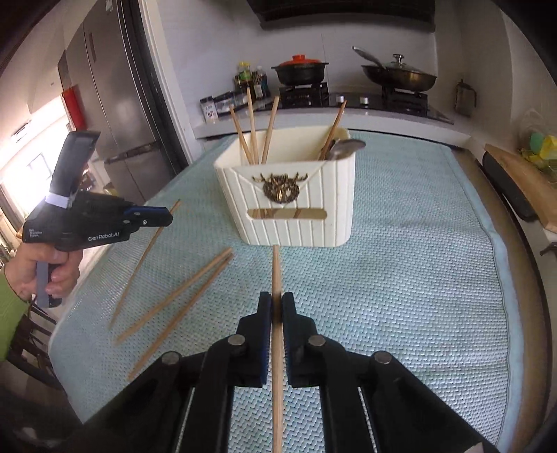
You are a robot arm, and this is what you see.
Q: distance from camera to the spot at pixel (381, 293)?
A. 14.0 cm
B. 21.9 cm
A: B
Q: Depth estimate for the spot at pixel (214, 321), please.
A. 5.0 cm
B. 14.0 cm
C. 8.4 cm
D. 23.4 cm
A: D
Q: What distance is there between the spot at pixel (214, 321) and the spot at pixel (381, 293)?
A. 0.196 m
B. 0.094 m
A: A
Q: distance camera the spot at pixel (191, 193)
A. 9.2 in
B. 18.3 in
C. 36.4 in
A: B
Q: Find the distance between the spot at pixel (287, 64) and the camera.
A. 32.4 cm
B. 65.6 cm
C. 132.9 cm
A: B
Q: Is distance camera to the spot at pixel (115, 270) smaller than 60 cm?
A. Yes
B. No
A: A
